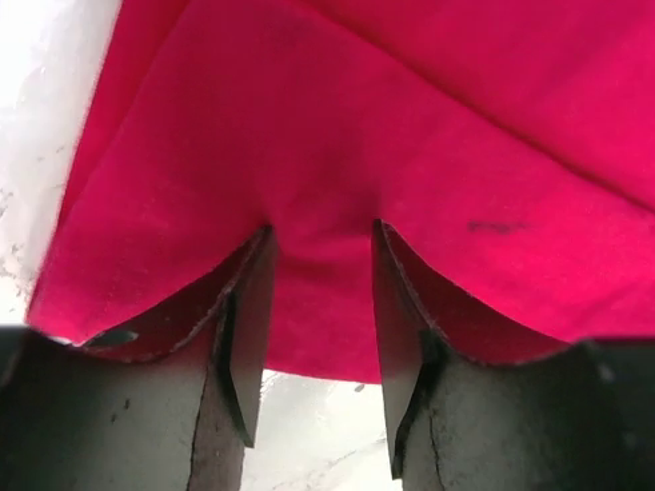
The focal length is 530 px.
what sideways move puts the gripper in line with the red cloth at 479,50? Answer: right 41 millimetres
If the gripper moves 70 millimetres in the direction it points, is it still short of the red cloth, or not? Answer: no
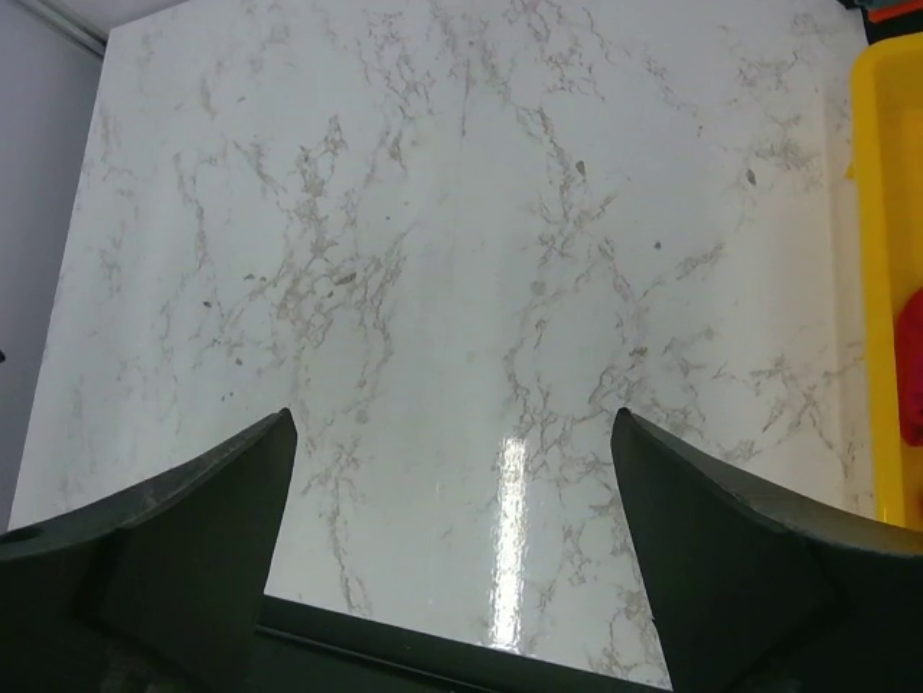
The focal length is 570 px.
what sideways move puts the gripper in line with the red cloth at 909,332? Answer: right 273 millimetres
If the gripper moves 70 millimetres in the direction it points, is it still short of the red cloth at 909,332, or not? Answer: yes
